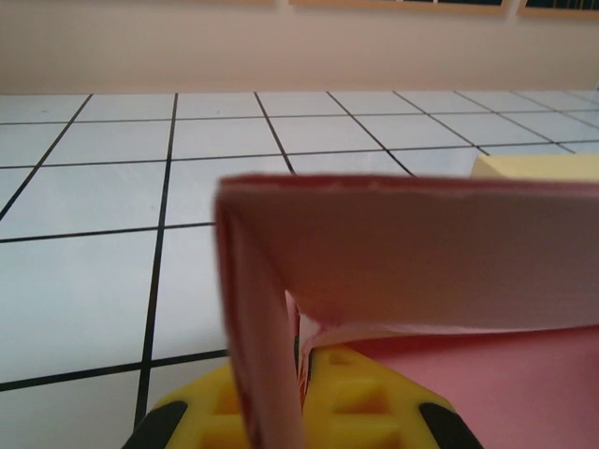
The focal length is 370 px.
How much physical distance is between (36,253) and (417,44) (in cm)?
54.3

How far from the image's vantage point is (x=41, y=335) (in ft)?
0.54

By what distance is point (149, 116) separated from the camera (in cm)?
39.5

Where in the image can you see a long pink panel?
[421, 253]

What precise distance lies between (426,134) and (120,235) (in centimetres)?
31.8

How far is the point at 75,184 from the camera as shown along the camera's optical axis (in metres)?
0.27

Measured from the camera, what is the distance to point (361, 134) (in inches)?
15.19

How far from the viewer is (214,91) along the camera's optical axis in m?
0.49

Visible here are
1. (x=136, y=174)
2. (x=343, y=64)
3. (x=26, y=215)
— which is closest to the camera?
(x=26, y=215)

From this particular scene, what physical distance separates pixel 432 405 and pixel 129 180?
0.28 m

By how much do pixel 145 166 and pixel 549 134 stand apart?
43.6cm

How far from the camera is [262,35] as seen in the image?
0.49 metres

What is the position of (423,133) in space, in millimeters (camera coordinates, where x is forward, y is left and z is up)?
(399, -136, 101)

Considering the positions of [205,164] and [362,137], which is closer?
[205,164]

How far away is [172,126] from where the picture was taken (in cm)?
37.4

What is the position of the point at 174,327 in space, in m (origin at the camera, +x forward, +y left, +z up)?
(0.171, 0.057, -0.047)

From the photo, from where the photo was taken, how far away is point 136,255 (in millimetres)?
210

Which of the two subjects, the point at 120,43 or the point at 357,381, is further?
the point at 120,43
